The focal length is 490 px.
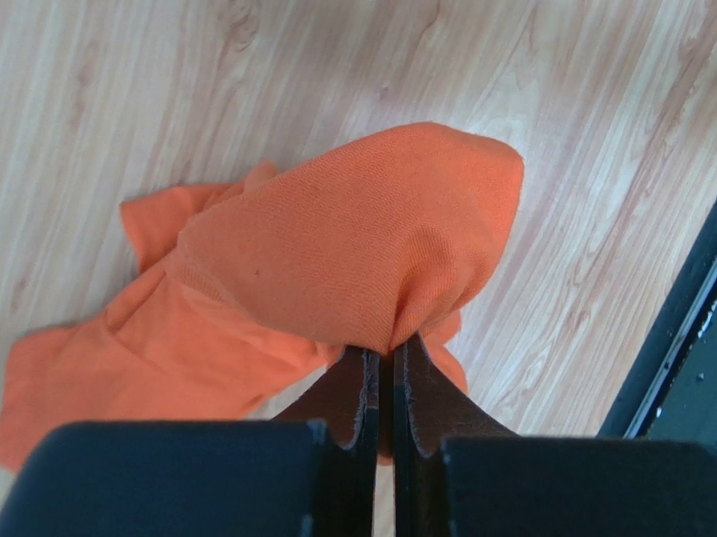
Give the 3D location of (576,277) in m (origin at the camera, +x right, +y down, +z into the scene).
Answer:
(0.166, 0.006, 0.356)

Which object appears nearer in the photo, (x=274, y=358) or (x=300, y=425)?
(x=300, y=425)

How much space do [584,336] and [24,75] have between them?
42.7 cm

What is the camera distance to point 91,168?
332mm

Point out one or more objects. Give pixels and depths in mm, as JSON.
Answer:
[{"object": "orange t-shirt", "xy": [356, 247], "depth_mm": 119}]

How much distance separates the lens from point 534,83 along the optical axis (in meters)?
0.329

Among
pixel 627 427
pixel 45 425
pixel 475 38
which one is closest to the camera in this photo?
pixel 475 38

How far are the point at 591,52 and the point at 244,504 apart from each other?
1.243 feet

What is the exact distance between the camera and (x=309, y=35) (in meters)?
0.320

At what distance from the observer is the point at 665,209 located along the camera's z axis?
34.8 centimetres

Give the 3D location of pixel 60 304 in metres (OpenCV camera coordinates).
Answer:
(-0.206, 0.025, 0.348)

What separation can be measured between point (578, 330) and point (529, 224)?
9.4 cm

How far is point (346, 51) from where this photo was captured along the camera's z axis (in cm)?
32.3

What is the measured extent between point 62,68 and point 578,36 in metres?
0.341

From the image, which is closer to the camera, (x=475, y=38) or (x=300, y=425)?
(x=300, y=425)

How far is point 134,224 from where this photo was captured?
13.14 inches

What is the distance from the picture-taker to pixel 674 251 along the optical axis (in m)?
0.354

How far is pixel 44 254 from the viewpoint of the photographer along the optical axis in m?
0.341
